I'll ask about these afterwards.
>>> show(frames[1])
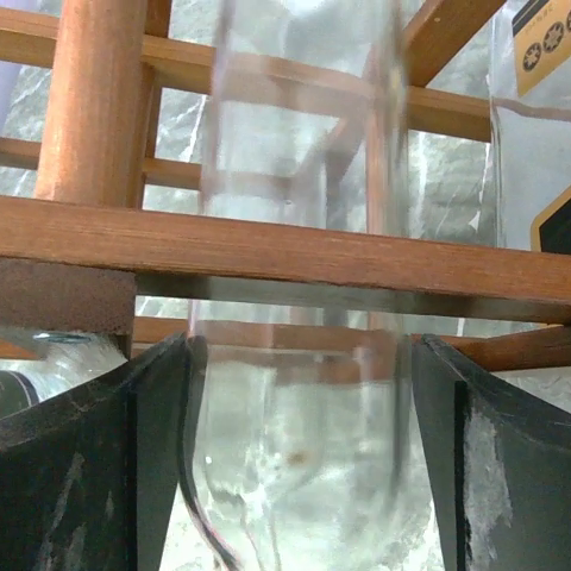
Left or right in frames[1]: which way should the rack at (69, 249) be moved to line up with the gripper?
right
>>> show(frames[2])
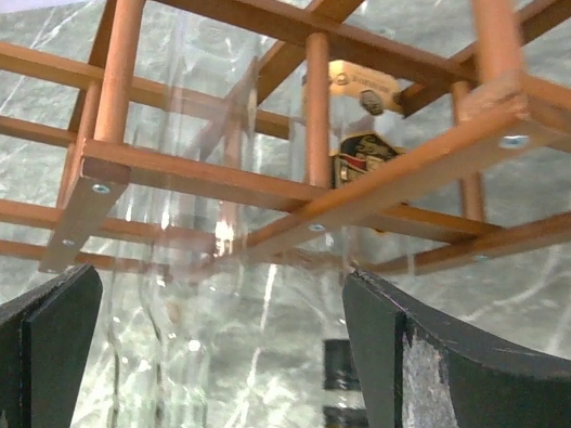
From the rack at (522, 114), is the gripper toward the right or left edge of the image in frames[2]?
left
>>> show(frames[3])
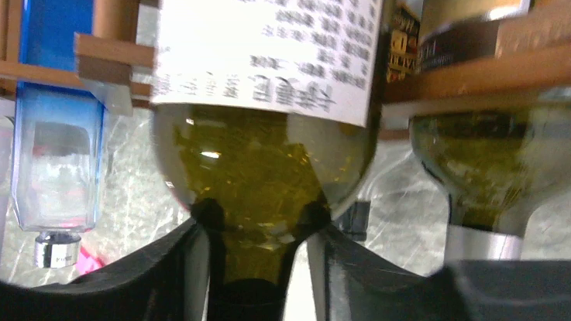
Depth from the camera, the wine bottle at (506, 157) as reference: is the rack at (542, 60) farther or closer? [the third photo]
closer
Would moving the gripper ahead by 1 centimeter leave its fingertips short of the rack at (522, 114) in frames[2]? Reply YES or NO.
YES.
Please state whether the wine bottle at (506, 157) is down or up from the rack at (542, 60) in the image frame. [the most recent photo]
down
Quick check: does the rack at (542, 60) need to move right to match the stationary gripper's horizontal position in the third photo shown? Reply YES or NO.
NO.
